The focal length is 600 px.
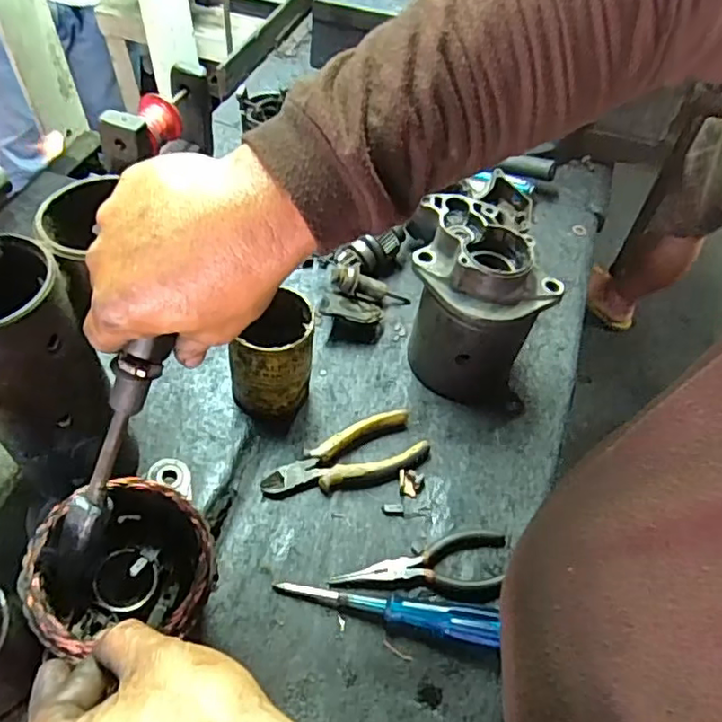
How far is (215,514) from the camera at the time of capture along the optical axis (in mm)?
534

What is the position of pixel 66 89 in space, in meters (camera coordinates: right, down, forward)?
(-0.574, -0.528, 1.162)

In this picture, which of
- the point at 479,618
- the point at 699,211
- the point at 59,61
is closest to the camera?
the point at 479,618

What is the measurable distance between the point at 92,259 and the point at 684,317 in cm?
199.9

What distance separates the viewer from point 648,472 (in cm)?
27.2

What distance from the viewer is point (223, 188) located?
27.8 cm

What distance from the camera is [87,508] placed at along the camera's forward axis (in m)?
0.38

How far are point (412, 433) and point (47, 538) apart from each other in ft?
1.09

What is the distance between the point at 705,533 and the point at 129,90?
4.774 feet

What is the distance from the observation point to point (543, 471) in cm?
57.6

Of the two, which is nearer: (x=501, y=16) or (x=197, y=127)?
(x=501, y=16)

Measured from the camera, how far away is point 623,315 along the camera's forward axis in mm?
1790

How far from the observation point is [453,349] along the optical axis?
570 mm

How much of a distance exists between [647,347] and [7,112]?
70.18 inches

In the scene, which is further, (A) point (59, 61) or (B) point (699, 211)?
(B) point (699, 211)

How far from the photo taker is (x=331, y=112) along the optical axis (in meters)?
0.26

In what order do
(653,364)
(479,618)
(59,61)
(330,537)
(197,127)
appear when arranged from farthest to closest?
(653,364)
(59,61)
(197,127)
(330,537)
(479,618)

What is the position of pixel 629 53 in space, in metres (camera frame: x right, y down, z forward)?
(0.129, -0.148, 0.287)

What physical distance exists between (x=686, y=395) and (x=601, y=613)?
4.12 inches

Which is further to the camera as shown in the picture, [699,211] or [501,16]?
[699,211]

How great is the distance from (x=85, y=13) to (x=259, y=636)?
4.385 ft

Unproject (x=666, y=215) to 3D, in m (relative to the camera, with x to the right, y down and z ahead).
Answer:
(0.687, -0.326, 1.342)

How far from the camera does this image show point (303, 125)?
266 millimetres
